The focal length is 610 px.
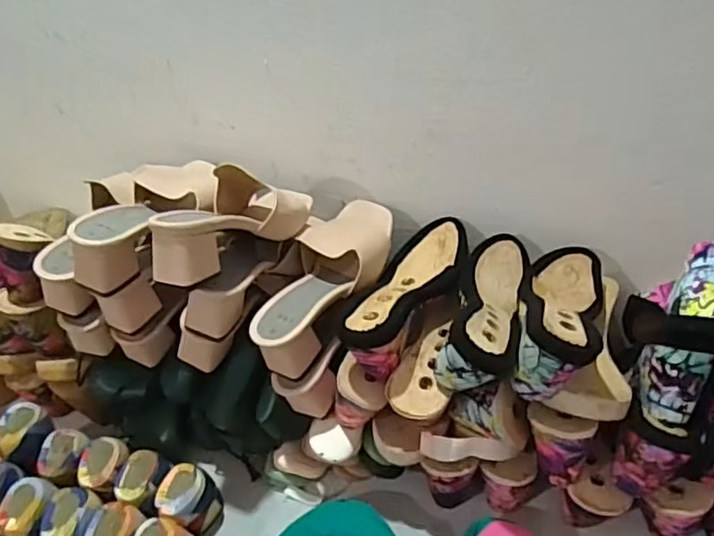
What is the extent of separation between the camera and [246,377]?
0.657m

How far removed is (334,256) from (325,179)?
5.73 inches

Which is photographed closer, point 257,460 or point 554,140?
point 554,140

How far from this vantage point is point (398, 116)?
67.2 cm

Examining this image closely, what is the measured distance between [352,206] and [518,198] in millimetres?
196

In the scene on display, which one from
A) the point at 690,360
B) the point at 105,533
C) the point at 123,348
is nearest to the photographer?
the point at 690,360

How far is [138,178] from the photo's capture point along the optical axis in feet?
2.205

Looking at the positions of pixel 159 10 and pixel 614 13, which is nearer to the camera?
pixel 614 13

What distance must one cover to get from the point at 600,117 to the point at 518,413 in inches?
12.33

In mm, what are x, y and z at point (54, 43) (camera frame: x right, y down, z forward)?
(-353, -262, 714)

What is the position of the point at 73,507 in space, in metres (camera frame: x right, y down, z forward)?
(-0.291, 0.246, 0.627)

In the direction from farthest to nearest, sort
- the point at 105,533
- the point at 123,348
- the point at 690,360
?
the point at 123,348 > the point at 105,533 > the point at 690,360

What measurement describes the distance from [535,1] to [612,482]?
1.559ft

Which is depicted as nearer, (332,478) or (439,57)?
(439,57)

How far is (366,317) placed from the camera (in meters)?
0.582

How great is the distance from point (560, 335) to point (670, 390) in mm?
146

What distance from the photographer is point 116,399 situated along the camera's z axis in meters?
0.738

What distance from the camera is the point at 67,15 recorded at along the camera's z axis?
683mm

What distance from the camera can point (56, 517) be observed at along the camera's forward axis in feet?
2.050

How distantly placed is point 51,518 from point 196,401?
183 millimetres

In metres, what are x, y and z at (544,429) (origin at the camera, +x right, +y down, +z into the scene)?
(0.170, 0.146, 0.553)

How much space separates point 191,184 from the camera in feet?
2.173

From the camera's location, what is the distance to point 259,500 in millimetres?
700
